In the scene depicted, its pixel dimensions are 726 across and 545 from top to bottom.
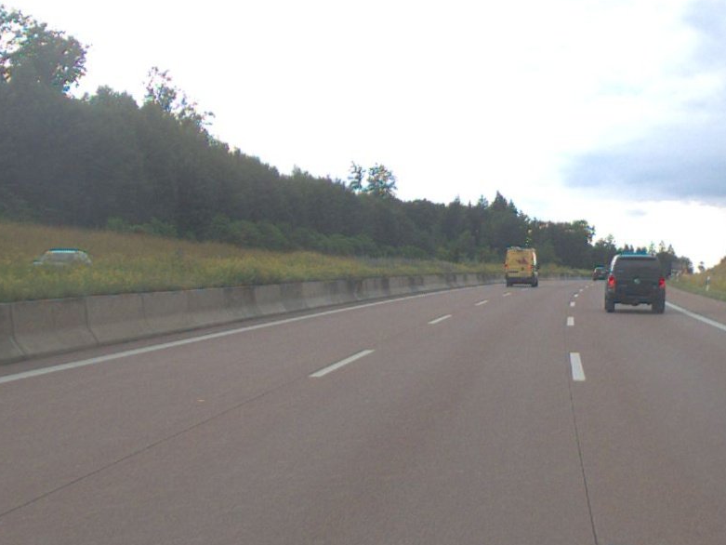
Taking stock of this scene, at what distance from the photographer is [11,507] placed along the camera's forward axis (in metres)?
9.48

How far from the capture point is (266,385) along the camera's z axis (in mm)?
18411

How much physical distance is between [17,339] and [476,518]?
14957 mm

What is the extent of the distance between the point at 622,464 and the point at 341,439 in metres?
2.70

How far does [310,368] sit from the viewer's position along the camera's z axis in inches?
831

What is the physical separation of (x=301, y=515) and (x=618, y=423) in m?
5.75

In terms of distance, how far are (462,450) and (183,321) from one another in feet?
67.6

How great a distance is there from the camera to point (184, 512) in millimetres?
9240

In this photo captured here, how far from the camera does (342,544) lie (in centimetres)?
817

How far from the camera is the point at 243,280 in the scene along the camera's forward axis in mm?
39354

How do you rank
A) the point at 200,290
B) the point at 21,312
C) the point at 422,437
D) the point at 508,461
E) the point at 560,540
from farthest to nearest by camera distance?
the point at 200,290, the point at 21,312, the point at 422,437, the point at 508,461, the point at 560,540

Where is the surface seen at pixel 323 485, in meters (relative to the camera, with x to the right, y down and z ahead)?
(-0.26, 1.37, 10.24)

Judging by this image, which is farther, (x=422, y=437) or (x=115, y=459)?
(x=422, y=437)

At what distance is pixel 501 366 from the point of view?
70.7ft

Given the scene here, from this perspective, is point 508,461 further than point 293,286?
No

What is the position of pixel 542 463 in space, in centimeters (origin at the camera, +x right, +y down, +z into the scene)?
(136, 139, 1135)

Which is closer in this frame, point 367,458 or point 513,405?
point 367,458

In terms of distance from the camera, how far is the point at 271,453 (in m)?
12.0

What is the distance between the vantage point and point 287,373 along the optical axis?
20.1 m

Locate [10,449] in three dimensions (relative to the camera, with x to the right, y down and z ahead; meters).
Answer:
(-2.75, 1.33, 12.30)

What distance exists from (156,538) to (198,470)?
2653mm

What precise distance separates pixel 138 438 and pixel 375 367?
8.50 meters

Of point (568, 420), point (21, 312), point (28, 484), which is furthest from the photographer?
point (21, 312)
